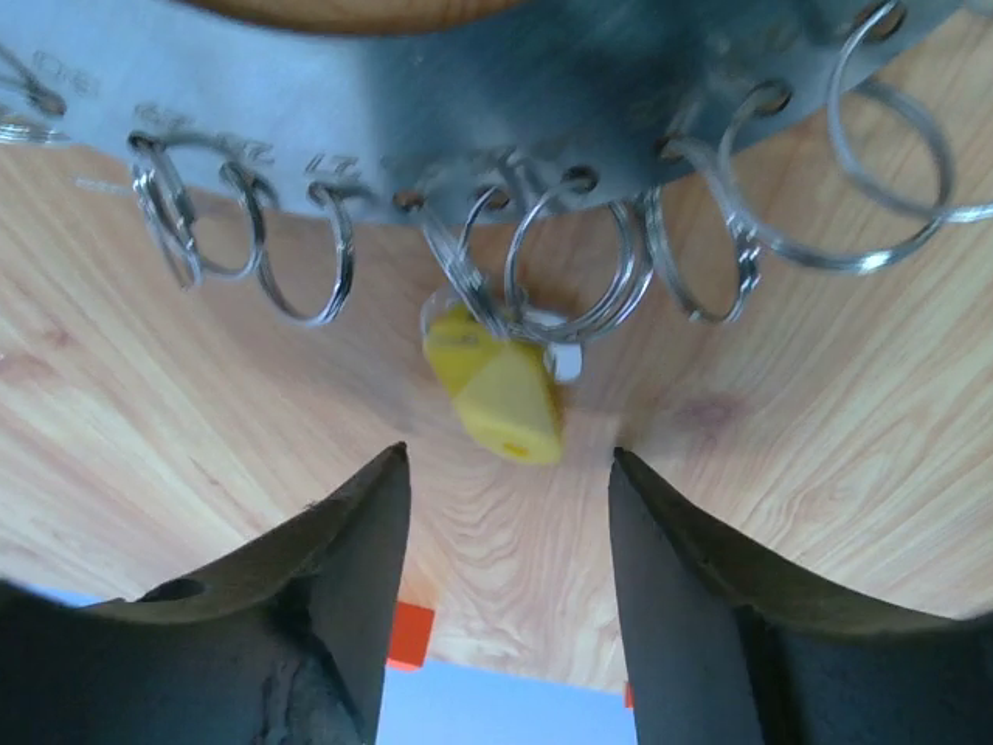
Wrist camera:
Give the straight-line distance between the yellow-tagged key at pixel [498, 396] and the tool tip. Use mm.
The fingertips are 26 millimeters from the yellow-tagged key at pixel [498, 396].

